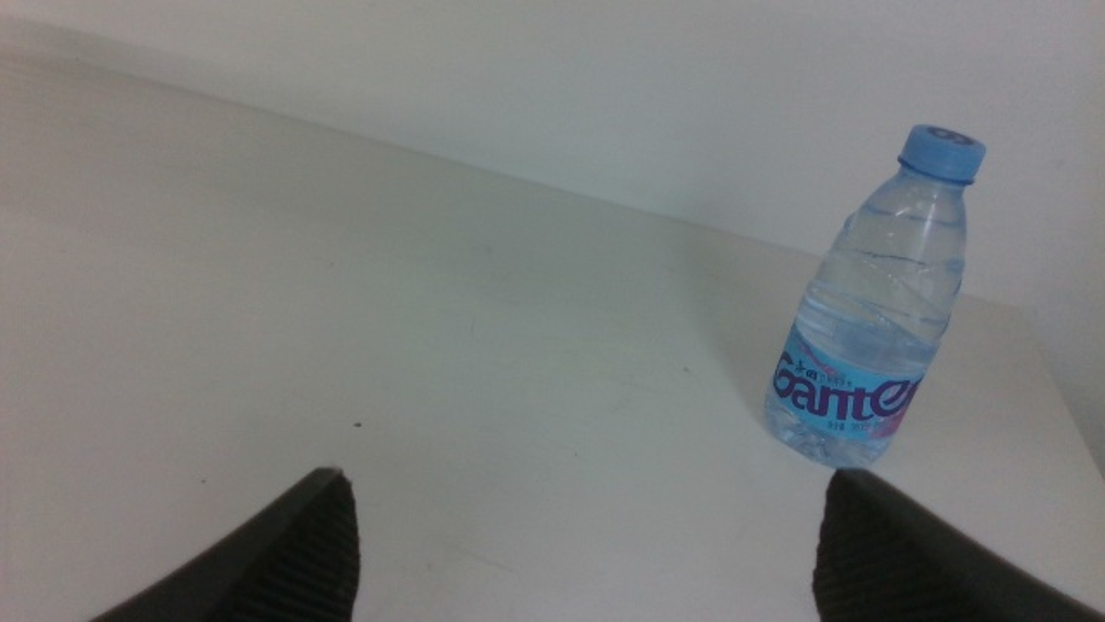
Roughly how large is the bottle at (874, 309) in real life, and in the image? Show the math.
Physical size ≈ 16.7 cm
Endpoints: (811, 459), (951, 132)
Size in pixels = √((951 − 811)² + (459 − 132)²) = 356 px
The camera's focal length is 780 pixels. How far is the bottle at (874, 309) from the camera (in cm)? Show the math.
Depth = focal length × physical size / size in pixels = 780 × 16.7 / 356 = 36.6 cm
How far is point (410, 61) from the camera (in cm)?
64.4
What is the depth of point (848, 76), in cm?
55.2
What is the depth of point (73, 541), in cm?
29.1
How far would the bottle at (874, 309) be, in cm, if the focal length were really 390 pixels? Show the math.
Depth = focal length × physical size / size in pixels = 390 × 16.7 / 356 = 18.3 cm
